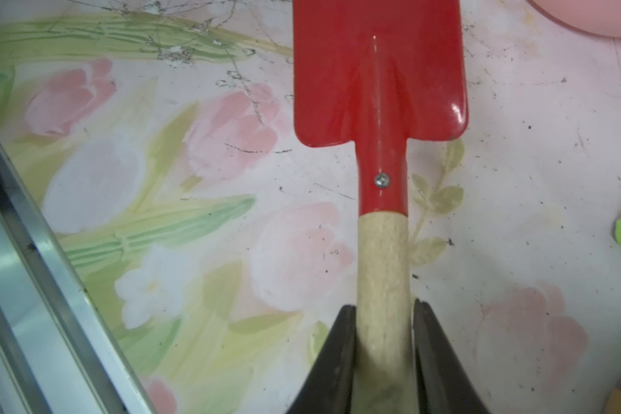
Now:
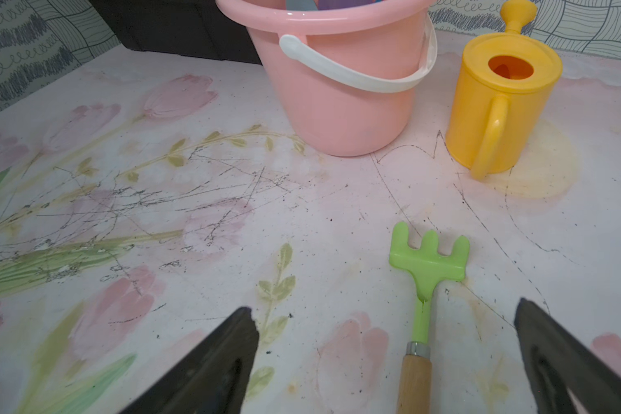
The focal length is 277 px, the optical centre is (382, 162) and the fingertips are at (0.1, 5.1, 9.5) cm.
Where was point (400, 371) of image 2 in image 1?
[602, 401]
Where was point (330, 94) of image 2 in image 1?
out of view
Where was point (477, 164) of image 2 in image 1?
out of view
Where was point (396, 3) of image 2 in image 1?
out of view
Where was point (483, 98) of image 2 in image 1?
out of view
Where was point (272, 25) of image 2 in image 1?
out of view
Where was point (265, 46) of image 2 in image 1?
out of view
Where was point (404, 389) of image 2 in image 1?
out of view
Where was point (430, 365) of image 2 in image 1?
out of view
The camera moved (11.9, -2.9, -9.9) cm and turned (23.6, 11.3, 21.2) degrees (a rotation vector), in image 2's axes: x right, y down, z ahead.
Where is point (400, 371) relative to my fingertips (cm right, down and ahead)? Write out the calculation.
Match in image 1: (602, 401)
Lens distortion: small
Without the rotation = (602, 401) rotated by (-23.6, -11.3, -21.2) degrees = (711, 478)
Disparity in x = 711 − 400 = 311 px
Pixels from centre = 711 − 382 = 329 px
Depth = (focal length × move right − pixels from centre × move ahead) / disparity = (277 × 11.9 − 329 × (-9.9)) / 311 = (3296.3 − (-3257.1)) / 311 = 6553.4 / 311 = 21.1 cm
Right of the camera ≈ 1.4 cm
Down from the camera ≈ 14.9 cm
Offset = (right, down, depth) − fingertips = (1.4, 14.9, 21.1) − (0.1, 5.1, 9.5) = (1.3, 9.8, 11.6) cm
If I closed now, would that point be between the fingertips? no
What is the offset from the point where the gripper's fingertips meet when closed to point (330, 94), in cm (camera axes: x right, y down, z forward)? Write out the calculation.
Match in image 1: out of view, so can't triangulate
Depth by eye ≈ 26.4 cm
Right of the camera ≈ -4.9 cm
Down from the camera ≈ -6.0 cm
Offset = (right, down, depth) − fingertips = (-4.9, -6.0, 26.4) − (0.1, 5.1, 9.5) = (-5.0, -11.1, 16.9) cm
If I closed now, would that point be between the fingertips? no
